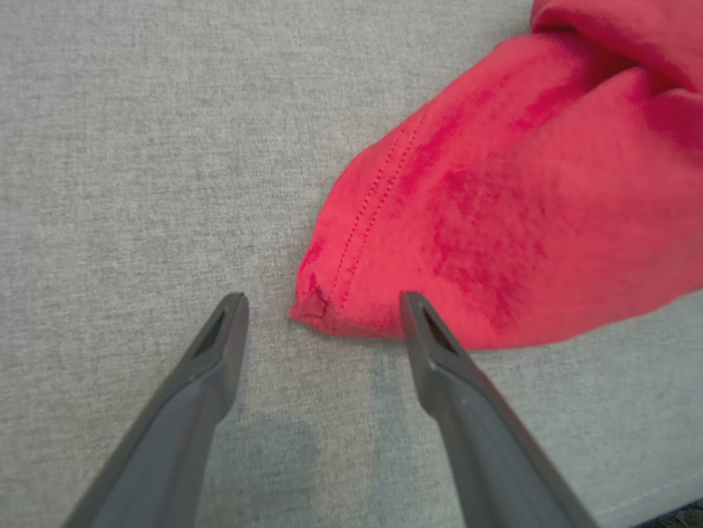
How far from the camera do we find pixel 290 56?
0.490 feet

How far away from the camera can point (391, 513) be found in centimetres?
11.3

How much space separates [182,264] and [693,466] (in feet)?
0.676

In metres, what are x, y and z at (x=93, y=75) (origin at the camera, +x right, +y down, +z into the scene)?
(-0.089, -0.065, 0.127)

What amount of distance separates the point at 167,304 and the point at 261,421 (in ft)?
0.146

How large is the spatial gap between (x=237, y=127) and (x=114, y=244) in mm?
57

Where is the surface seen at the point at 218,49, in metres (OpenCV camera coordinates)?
(-0.050, -0.081, 0.142)

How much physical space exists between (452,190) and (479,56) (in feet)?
0.283

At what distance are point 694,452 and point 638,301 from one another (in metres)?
0.078

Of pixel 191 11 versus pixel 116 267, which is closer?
pixel 116 267

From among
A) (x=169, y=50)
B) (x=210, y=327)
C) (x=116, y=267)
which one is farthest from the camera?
(x=169, y=50)

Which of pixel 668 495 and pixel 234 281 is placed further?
pixel 668 495

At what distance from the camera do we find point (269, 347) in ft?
0.380

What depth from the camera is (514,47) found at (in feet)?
0.502

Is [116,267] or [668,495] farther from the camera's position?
[668,495]

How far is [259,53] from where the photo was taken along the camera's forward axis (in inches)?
5.77

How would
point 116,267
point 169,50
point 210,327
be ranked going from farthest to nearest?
point 169,50 > point 116,267 > point 210,327

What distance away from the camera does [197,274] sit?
0.115 metres

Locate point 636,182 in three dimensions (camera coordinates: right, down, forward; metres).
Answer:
(0.085, -0.024, 0.116)

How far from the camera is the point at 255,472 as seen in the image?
10.5cm

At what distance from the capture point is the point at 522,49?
152 millimetres

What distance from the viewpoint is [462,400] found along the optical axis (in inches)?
2.81

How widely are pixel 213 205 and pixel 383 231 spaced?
56mm
